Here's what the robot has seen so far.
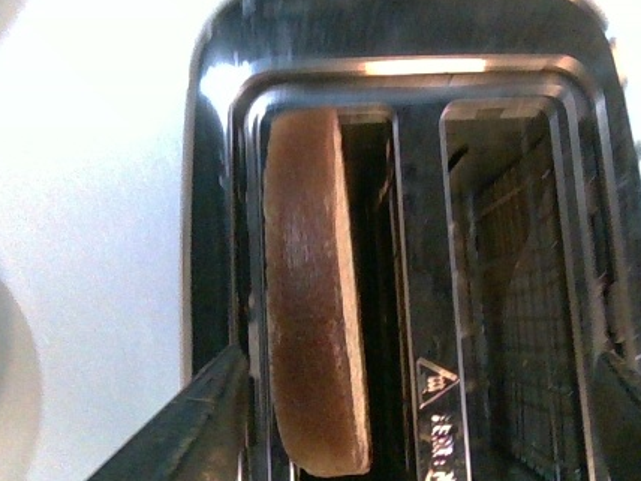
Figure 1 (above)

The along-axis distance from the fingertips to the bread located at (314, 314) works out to 1.6 inches.
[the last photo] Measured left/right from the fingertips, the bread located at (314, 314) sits 0.8 inches left.
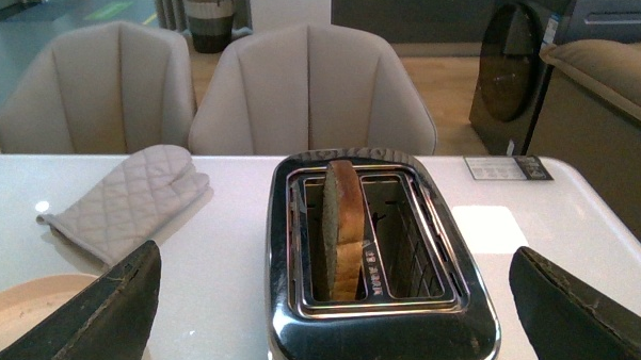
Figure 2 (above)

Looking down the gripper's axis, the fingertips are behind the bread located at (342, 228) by 6.4 inches.
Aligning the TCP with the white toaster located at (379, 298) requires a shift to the right.
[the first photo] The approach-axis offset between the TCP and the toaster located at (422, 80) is 4.7 inches.
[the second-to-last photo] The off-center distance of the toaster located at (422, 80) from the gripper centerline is 0.4 inches right.
